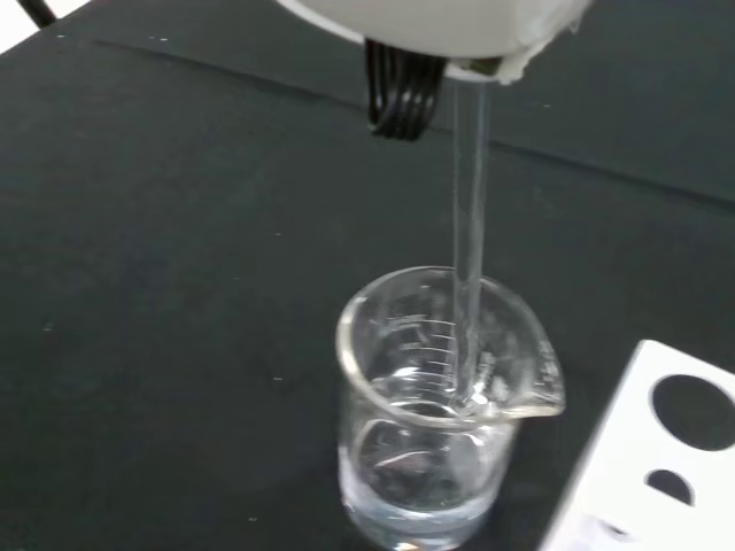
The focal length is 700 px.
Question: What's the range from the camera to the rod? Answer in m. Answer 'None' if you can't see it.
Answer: 0.399

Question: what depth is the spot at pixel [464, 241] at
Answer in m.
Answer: 0.398

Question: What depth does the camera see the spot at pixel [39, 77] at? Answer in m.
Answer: 0.507

